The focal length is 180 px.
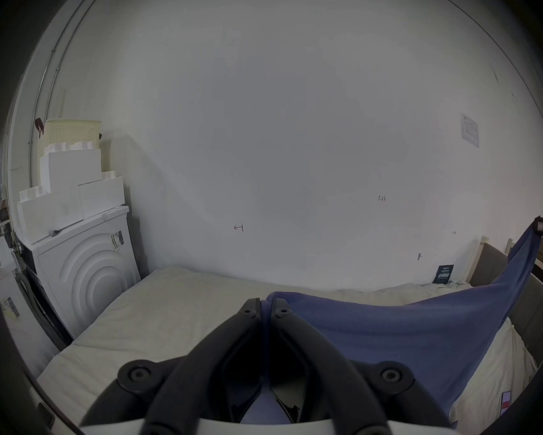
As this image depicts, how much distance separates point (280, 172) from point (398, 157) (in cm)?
54.8

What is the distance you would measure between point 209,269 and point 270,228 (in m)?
0.404

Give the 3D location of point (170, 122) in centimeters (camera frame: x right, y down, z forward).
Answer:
(-48.9, -46.9, 71.6)

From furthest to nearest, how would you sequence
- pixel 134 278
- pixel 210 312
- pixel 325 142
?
1. pixel 134 278
2. pixel 325 142
3. pixel 210 312

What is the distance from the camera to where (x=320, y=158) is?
709 mm

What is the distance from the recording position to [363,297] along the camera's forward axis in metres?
0.743

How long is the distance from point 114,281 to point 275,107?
3.615 ft

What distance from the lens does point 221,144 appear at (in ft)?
2.393

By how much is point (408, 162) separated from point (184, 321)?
114.6 cm

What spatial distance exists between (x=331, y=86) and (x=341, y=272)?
0.855 metres

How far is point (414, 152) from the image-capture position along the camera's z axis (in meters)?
0.646

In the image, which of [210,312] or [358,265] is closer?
[210,312]

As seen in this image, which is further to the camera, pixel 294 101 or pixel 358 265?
pixel 358 265

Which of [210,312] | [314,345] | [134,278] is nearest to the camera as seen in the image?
[314,345]

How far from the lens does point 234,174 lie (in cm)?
76.1

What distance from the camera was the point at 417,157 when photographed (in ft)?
2.134

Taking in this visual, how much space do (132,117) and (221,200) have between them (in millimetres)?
741

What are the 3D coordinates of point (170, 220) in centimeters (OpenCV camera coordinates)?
(-52.5, 1.2, 85.3)

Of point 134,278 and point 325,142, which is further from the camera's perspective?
point 134,278

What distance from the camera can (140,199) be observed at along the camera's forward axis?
0.840 meters

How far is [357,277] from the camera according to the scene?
32.65 inches

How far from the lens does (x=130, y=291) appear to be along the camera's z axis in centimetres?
60.4

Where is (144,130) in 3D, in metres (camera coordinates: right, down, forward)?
(-0.671, -0.471, 0.736)
